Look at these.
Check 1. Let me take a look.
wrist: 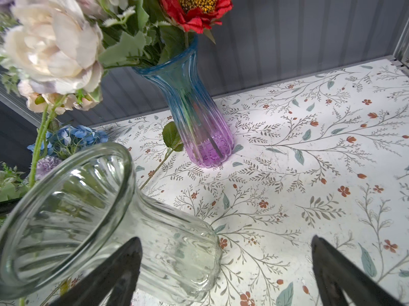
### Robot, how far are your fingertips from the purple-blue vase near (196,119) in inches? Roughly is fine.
9 inches

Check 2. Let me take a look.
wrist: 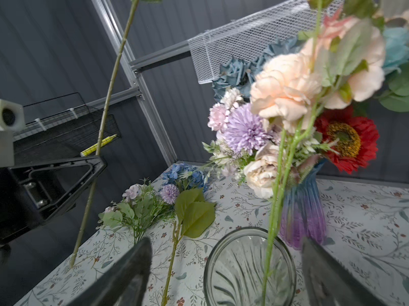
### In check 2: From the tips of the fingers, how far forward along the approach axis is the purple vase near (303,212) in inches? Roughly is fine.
7 inches

